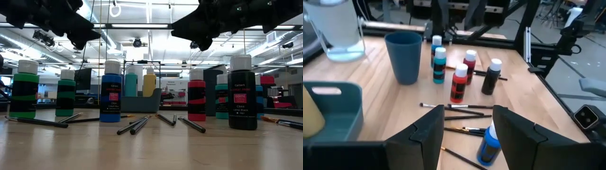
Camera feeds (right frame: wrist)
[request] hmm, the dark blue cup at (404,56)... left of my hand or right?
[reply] Left, as far as I can tell.
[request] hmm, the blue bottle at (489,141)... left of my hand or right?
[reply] Right, as far as I can tell.
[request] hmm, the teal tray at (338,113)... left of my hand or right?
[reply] Left, as far as I can tell.
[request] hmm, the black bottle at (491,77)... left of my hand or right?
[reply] Right, as far as I can tell.
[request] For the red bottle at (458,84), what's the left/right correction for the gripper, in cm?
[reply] I'd say 0.5 centimeters left.
